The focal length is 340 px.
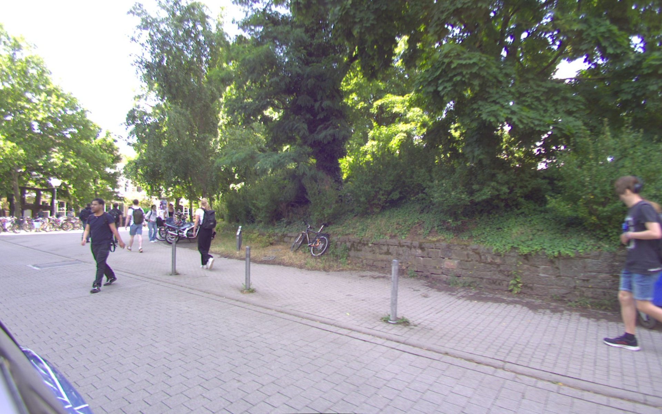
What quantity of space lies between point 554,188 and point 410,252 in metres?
2.98

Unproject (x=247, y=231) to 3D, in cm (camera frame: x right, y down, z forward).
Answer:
(-327, 103, 1441)

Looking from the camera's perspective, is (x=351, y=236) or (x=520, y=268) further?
(x=351, y=236)

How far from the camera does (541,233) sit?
597 cm

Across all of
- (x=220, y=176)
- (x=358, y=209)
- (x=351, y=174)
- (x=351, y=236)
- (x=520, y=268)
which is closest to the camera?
(x=520, y=268)

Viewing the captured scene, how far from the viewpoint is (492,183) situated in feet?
21.6

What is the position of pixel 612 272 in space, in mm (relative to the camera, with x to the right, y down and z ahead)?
(4109, 925, 4931)

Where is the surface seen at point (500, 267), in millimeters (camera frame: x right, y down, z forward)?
(3088, 1063, 6094)

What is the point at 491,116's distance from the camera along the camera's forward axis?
567 centimetres

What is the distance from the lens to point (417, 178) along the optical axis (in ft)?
27.8

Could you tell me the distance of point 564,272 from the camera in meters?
5.36

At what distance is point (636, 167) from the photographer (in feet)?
16.5

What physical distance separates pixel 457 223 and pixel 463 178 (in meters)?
1.04

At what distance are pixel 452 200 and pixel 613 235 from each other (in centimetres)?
251

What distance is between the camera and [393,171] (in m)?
10.7

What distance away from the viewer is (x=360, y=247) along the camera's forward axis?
343 inches

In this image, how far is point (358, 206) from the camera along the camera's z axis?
1111cm

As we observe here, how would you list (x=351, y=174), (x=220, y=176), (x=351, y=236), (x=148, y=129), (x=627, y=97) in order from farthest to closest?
1. (x=220, y=176)
2. (x=148, y=129)
3. (x=351, y=174)
4. (x=351, y=236)
5. (x=627, y=97)

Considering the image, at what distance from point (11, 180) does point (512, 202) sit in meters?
48.1

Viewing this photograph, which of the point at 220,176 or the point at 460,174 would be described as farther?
the point at 220,176

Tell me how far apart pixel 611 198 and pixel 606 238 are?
620 mm

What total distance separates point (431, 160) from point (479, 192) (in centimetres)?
201
